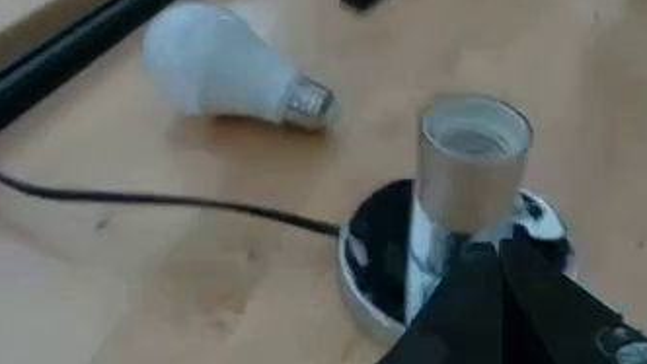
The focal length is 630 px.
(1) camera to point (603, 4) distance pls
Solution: About 18.3 in from the camera.
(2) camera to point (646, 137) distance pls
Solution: About 13.2 in from the camera.
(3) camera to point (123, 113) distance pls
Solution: About 14.5 in from the camera.
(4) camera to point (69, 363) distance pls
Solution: About 9.9 in from the camera.
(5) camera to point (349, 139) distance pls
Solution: About 13.5 in from the camera.
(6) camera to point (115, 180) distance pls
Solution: About 12.9 in from the camera.
